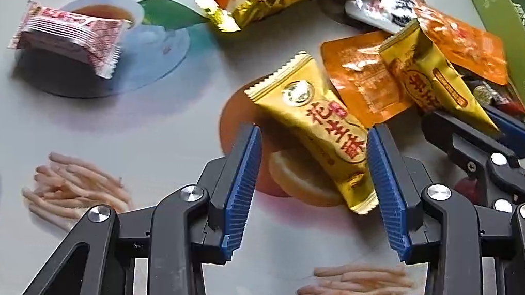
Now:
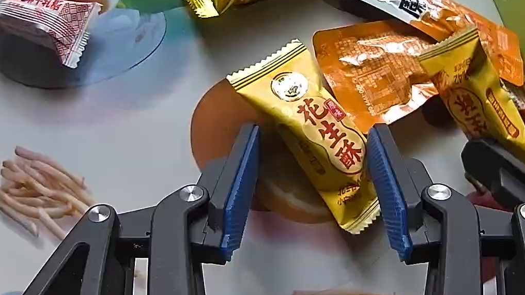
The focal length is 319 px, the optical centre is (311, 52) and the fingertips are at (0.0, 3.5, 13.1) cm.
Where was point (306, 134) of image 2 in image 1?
[314, 133]
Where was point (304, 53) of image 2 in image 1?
[311, 63]
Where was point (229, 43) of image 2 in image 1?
[248, 54]
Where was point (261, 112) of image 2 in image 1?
[275, 118]
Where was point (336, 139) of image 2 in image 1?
[341, 135]
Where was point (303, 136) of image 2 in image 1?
[312, 135]
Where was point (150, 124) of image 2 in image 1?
[180, 127]
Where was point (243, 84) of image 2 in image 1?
[259, 96]
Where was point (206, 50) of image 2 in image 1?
[228, 61]
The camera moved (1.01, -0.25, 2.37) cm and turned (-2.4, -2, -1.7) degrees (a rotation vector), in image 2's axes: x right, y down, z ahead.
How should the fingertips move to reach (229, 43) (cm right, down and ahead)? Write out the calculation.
In image 1: (248, 54)
Lens distortion: small
Corrected for the turn = (248, 54) rotated by (2.4, 2, 1.7) degrees = (260, 39)
Shift in x = 260 - 229 = 31 px
Pixels from centre = 260 - 311 = -51 px
Depth = (focal length * move right - pixels from centre * move ahead) / shift = (319 * 1.01 - (-51) * 2.37) / 31 = (322.19 - (-120.87)) / 31 = 443.06 / 31 = 14.3 cm
Right of the camera = (x - centre x) * depth / focal length = (229 - 311) * 14.3 / 319 = -3.7 cm
Down from the camera = (y - centre y) * depth / focal length = (43 - 52) * 14.3 / 319 = -0.4 cm
From the fingertips = (right, down, depth) - fingertips = (-3.7, -0.4, 14.3) - (0.0, 3.5, 13.1) = (-3.7, -3.9, 1.2) cm
Between the fingers? no
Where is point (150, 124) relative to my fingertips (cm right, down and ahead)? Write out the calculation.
In image 1: (180, 127)
Lens distortion: too large to triangulate
Depth: about 11.8 cm
Right of the camera: about -6.7 cm
Down from the camera: about 3.0 cm
From the fingertips = (right, down, depth) - fingertips = (-6.7, 3.0, 11.8) - (0.0, 3.5, 13.1) = (-6.7, -0.5, -1.3) cm
Between the fingers? no
